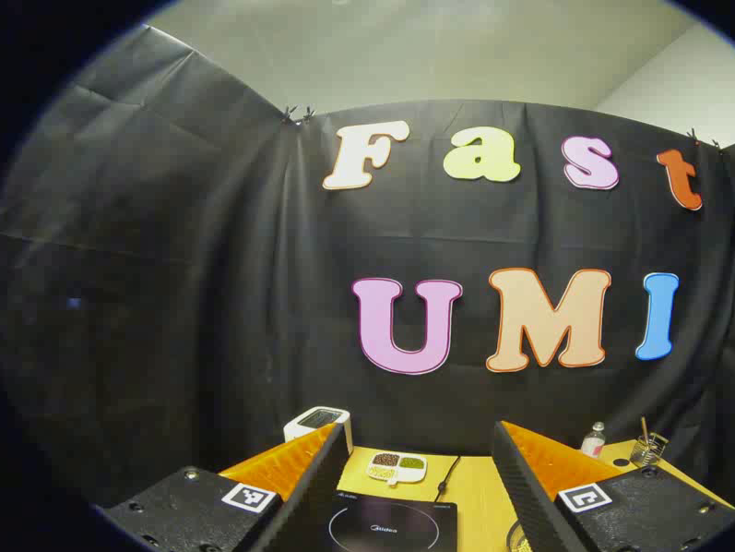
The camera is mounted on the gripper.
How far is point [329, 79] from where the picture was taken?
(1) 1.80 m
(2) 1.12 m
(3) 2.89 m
2
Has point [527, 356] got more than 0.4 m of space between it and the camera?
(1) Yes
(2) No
1
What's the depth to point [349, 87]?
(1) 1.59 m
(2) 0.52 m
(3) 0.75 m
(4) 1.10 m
4
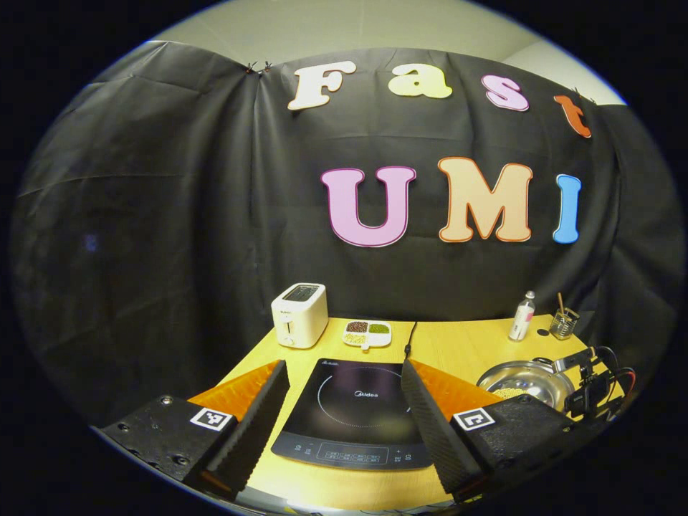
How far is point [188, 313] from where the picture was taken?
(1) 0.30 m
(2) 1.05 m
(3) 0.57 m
3
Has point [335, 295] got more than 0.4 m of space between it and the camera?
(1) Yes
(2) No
1
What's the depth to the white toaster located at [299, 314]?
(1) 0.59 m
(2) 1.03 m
1
